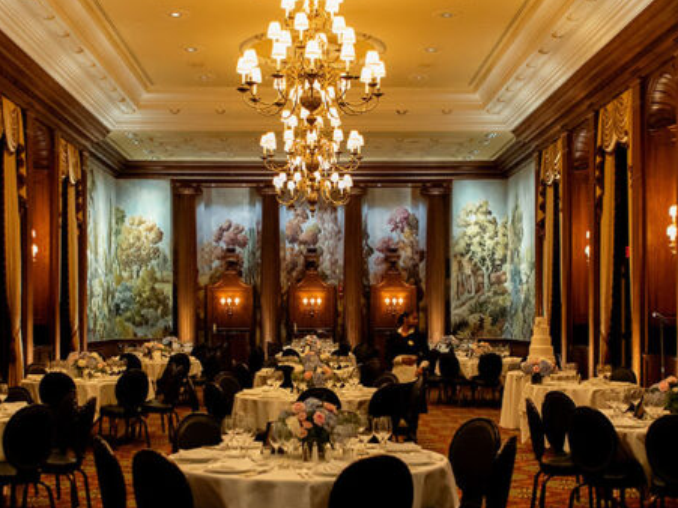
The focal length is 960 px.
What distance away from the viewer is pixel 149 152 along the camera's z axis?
20242 millimetres

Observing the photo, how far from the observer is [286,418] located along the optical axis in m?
5.13

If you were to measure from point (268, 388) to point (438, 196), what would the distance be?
10854 mm

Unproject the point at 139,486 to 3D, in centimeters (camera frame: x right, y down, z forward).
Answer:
(-93, 108, 438)

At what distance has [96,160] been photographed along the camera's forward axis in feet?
60.4

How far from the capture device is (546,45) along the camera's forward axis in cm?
1329

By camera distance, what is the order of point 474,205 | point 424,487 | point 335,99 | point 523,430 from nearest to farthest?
point 424,487
point 335,99
point 523,430
point 474,205

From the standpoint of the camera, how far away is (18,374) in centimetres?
1283

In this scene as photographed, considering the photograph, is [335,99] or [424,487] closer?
[424,487]

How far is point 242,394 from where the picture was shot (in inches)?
377

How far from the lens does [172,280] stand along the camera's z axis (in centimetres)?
2032

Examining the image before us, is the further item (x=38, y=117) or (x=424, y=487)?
(x=38, y=117)

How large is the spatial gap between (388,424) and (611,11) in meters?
7.93

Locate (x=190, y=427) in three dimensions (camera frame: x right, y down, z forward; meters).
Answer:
(-0.91, 1.06, 5.77)

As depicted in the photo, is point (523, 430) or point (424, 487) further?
point (523, 430)

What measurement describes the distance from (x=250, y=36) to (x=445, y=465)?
9732mm

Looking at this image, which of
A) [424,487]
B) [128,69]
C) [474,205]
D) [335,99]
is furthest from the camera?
[474,205]

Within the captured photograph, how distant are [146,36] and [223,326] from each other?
8.15 metres

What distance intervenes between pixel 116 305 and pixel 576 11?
11733 mm

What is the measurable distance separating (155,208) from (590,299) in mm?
10287

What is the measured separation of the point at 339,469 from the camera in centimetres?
482

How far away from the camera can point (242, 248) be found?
2071 cm

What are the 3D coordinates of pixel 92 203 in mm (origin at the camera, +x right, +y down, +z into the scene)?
(-4698, -944, 18261)
